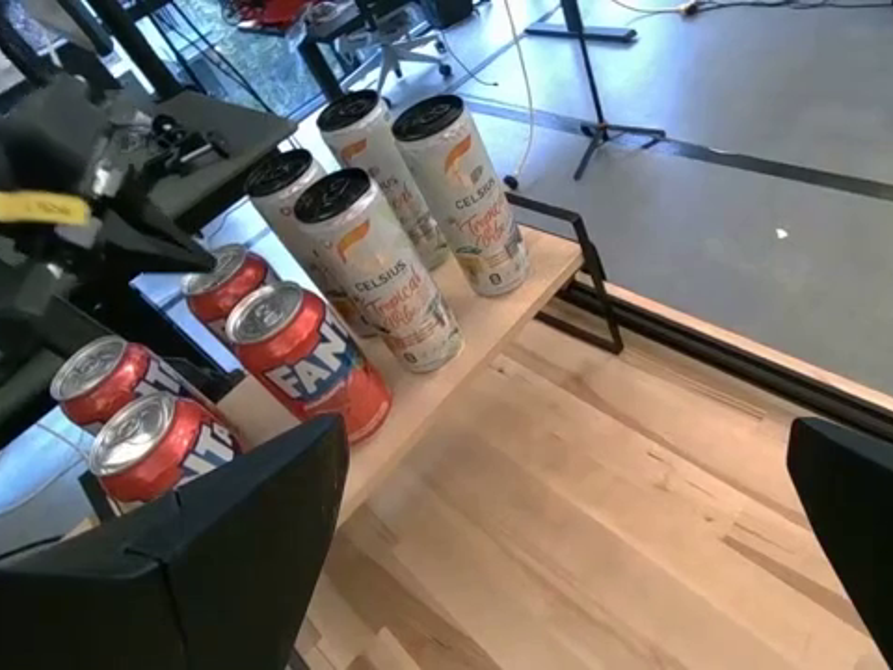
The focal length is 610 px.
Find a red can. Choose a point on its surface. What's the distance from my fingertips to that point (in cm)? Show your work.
Where the fingertips would meet: pixel (584, 439), depth ≈ 10.9 cm
Red can: pixel (298, 350), depth ≈ 37.4 cm
Forward = object depth - fingertip depth = 37.4 - 10.9 = 26.5 cm
Right of the fingertips ≈ -15.2 cm
Down from the fingertips ≈ -1.0 cm
Distance = sqrt(forward^2 + right^2 + down^2) = sqrt(26.5^2 + (-15.2)^2 + (-1.0)^2) = 30.6 cm
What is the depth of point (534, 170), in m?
2.524
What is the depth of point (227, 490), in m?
0.073
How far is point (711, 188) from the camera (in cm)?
208.7
